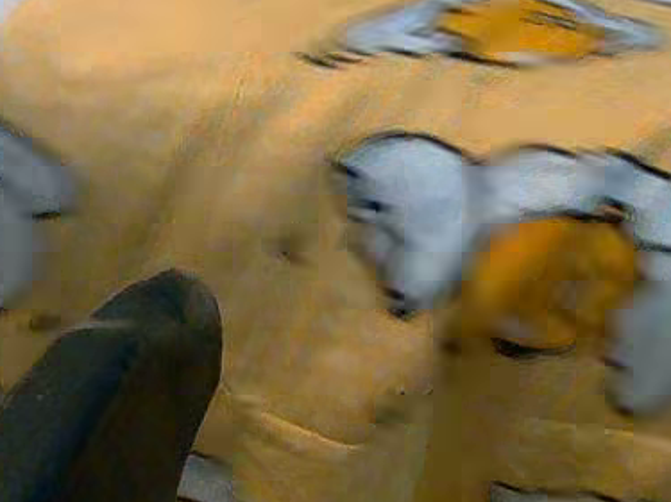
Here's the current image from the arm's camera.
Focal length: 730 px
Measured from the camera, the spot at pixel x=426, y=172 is 45 centimetres away.
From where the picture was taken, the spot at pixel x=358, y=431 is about 49 centimetres away.
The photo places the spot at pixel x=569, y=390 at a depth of 44 centimetres.
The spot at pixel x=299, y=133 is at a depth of 46 centimetres.
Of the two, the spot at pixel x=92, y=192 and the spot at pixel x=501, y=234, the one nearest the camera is the spot at pixel x=501, y=234.
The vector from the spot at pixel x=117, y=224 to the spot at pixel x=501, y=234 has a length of 26 centimetres.
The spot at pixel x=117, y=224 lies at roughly 51 centimetres from the camera.
